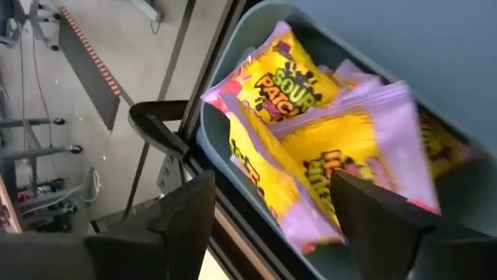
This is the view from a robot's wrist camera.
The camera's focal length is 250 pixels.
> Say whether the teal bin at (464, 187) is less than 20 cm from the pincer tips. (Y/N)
Y
